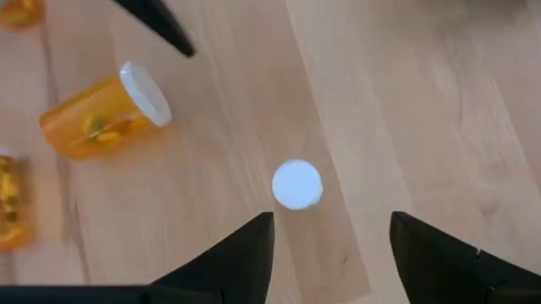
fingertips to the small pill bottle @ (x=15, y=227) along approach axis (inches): 3.3
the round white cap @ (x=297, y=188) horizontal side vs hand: left
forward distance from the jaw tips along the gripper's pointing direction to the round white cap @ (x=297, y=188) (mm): 51
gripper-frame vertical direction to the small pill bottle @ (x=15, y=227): down
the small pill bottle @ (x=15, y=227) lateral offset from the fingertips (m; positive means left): 0.209
